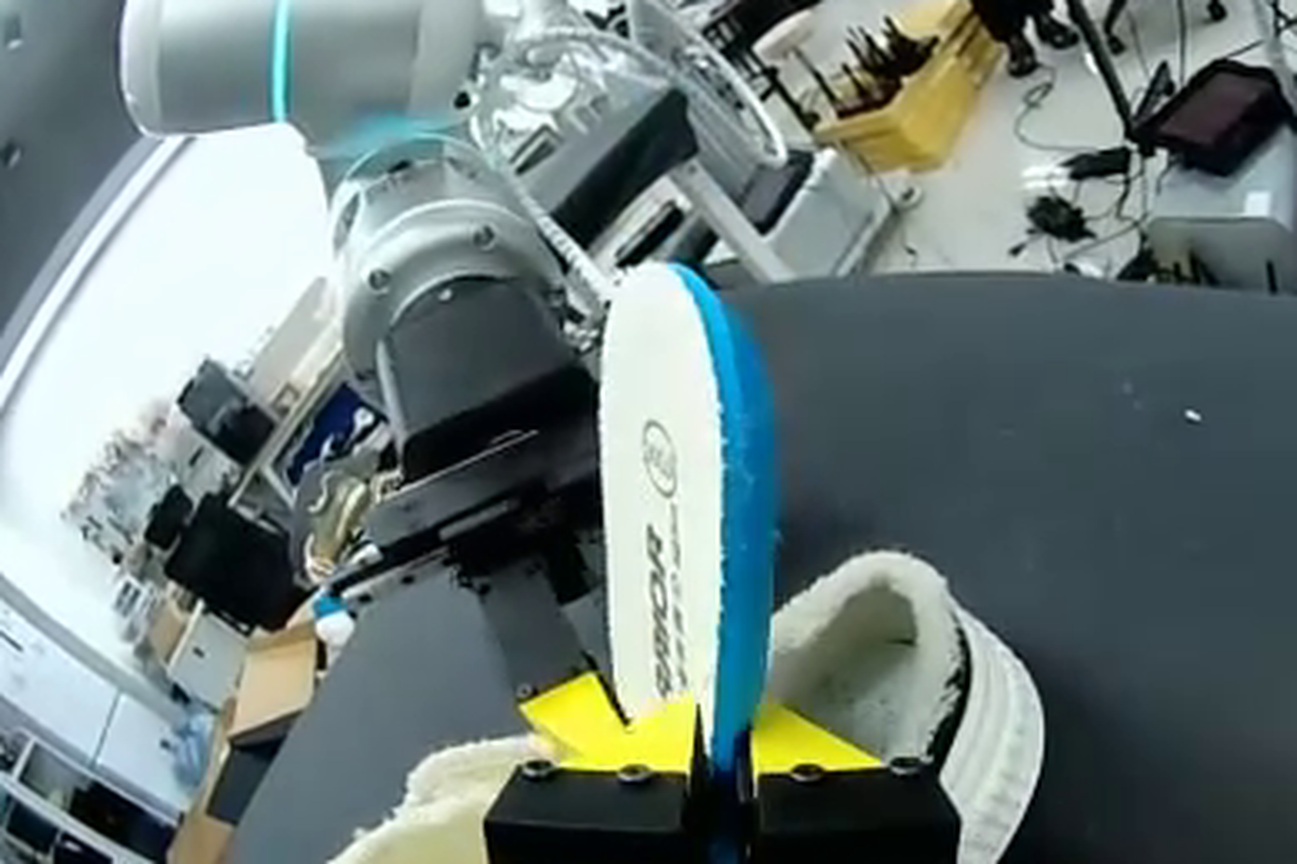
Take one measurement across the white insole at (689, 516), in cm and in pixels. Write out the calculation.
True size ~ 7.0 cm
Edges: (679, 263), (698, 717)
Size in the image = sqrt((698 - 679)**2 + (717 - 263)**2) = 454 px
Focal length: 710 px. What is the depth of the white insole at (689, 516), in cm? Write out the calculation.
Distance = focal length * true size / size in the image = 710 * 7.0 / 454 = 10.9 cm
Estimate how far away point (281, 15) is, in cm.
20.4
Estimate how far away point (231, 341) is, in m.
3.625
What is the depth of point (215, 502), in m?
2.727
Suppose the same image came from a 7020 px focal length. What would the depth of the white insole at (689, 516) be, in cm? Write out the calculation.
Distance = focal length * true size / size in the image = 7020 * 7.0 / 454 = 108.2 cm
